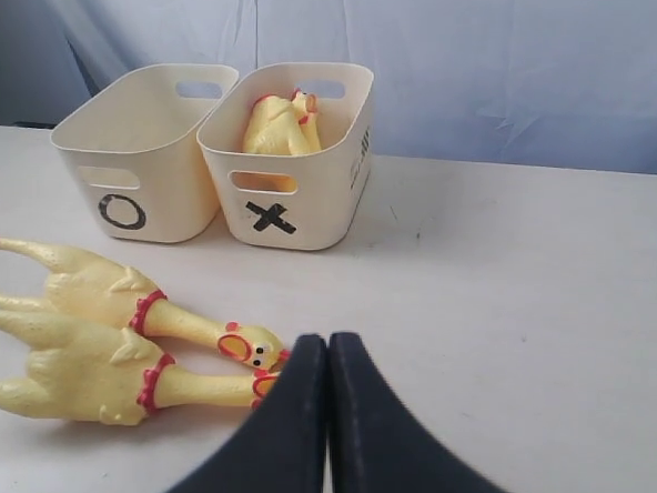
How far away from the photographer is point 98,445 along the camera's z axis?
19.46 inches

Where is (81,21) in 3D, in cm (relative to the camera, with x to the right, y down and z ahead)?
(-48.1, -43.8, 105.8)

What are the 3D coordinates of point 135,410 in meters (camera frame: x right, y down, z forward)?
(-0.166, 0.141, 0.482)

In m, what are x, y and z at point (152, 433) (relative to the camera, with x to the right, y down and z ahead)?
(-0.157, 0.167, 0.499)

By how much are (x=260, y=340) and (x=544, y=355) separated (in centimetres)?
27.2

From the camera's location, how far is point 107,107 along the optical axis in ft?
2.437

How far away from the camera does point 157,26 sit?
97.4cm

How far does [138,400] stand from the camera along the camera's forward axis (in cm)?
48.0

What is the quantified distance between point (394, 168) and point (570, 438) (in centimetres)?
45.1

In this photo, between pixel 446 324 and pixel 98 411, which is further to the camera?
pixel 446 324

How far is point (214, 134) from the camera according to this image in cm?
65.4

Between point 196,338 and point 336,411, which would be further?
point 196,338

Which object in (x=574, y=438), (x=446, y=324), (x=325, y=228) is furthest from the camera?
(x=325, y=228)

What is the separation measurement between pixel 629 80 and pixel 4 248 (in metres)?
0.807

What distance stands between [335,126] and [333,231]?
0.205 metres

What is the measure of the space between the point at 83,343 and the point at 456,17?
636mm

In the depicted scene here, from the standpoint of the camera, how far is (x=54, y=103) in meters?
1.242

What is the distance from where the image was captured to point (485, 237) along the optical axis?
2.211ft

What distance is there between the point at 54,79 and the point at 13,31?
0.119 metres

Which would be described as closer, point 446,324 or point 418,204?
point 446,324

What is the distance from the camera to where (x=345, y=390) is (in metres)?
0.092

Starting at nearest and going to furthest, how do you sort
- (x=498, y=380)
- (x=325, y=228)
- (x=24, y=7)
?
(x=498, y=380) → (x=325, y=228) → (x=24, y=7)

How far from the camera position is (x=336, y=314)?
23.36 inches
